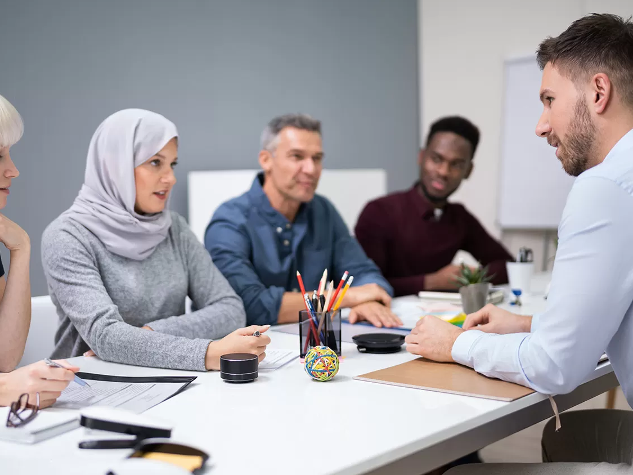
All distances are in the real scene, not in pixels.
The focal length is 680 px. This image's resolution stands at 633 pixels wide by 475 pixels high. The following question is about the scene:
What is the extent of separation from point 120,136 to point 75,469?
46.9 inches

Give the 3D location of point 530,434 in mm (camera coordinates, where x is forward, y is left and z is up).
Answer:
(3298, -1018, -941)

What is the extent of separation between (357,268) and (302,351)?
42.6 inches

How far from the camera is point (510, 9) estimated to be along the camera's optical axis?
4913mm

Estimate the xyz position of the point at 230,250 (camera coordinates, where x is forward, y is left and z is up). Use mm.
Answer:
(2363, 300, -46)

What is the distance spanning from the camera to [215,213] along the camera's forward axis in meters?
2.53

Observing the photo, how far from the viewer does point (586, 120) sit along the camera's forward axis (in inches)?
55.1

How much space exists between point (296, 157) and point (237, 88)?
1666mm

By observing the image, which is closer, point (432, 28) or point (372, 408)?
point (372, 408)

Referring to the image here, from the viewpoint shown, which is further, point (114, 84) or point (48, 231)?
point (114, 84)

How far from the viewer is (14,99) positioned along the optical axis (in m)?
3.07

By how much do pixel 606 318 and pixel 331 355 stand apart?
510 mm

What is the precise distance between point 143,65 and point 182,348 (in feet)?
8.30

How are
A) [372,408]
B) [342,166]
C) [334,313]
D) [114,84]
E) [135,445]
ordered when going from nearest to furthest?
[135,445] → [372,408] → [334,313] → [114,84] → [342,166]

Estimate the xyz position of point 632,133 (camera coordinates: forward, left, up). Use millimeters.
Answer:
(1339, -605, 200)

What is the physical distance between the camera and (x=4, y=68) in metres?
3.03

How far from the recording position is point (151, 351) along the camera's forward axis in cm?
152

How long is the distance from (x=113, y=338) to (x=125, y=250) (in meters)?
0.34

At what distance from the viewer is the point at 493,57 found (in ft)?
16.4

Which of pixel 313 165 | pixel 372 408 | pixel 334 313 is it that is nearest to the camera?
pixel 372 408

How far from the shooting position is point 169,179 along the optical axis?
1.99 m

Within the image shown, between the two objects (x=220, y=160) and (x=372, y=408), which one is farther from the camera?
(x=220, y=160)

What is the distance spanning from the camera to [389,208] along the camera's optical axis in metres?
3.39
